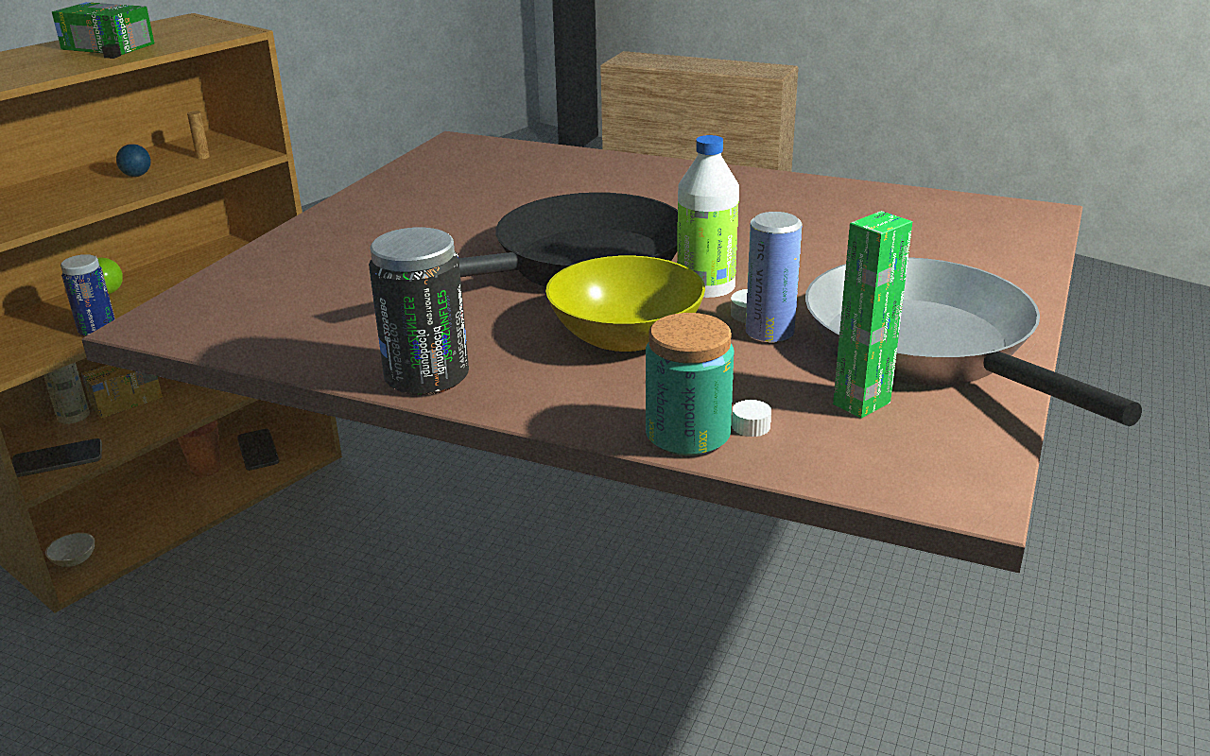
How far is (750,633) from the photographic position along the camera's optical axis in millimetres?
1937

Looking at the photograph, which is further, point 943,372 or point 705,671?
point 705,671

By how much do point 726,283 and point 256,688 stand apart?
3.542 ft

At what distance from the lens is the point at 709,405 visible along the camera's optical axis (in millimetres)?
1005

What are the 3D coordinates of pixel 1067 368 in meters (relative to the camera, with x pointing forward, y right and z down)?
(2.710, 1.108, -0.024)

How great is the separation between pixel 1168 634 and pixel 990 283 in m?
1.002

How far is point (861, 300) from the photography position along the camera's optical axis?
1032 millimetres

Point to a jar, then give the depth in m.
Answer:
[688, 384], 0.991 m

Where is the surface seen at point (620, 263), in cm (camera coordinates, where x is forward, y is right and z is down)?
(128.9, 1.8, -13.1)

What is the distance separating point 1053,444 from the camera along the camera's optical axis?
7.953 ft

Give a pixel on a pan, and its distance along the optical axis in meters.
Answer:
[963,326], 1.237 meters

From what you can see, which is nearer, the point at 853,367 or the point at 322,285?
the point at 853,367

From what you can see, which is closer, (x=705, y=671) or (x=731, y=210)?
(x=731, y=210)

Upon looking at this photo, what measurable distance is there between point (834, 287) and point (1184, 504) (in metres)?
1.352

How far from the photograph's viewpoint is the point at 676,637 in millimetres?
1933

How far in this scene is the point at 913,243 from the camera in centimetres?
144.8

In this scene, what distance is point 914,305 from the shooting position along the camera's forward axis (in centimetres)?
128.3

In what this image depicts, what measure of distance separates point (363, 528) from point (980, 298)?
1363 mm

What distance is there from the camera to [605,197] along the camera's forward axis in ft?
4.923
